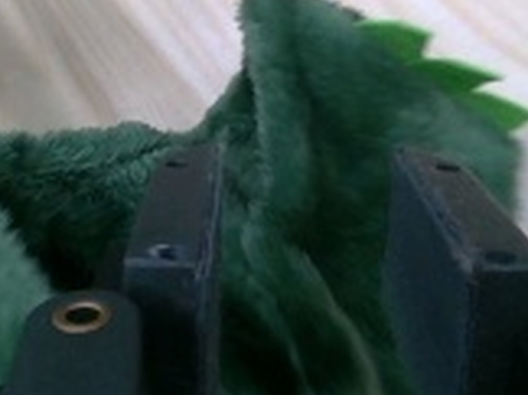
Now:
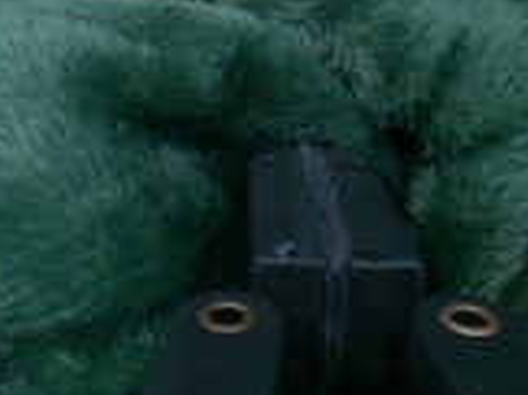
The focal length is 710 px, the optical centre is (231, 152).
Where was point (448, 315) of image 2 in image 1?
on the gripper
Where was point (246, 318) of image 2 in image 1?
on the gripper
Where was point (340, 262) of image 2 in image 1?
on the gripper
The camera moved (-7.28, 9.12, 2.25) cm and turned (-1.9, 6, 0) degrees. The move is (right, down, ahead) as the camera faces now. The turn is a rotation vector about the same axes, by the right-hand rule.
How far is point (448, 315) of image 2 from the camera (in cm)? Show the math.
Same point in image 1: it moves with the camera, so can't triangulate
Depth: about 7.0 cm
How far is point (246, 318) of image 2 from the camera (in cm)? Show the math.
Same point in image 1: it moves with the camera, so can't triangulate
Depth: about 7.0 cm
